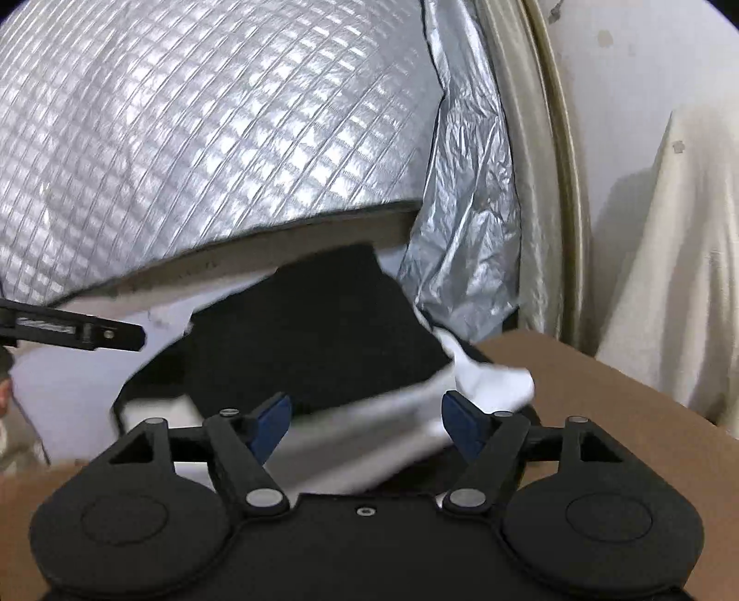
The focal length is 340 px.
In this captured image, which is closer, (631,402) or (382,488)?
(382,488)

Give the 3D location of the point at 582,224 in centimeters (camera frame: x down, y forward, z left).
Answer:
(-30.2, 89.7, -69.4)

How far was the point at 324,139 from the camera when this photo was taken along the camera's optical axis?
67.1 cm

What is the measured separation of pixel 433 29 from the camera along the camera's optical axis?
29.86 inches

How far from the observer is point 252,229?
68.2 centimetres

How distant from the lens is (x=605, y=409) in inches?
18.04

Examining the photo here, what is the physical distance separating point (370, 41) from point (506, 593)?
96.0 centimetres

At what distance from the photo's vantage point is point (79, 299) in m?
0.69

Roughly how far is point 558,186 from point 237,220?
920 mm

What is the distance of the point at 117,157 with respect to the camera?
0.58m

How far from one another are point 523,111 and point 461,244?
456mm

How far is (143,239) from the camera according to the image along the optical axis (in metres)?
0.64

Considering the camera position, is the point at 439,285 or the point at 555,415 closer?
the point at 555,415

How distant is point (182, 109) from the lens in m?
0.59

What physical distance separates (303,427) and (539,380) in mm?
490

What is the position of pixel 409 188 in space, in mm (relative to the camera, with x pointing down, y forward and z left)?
(-305, 752, -107)

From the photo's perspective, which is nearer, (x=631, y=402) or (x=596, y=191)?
(x=631, y=402)
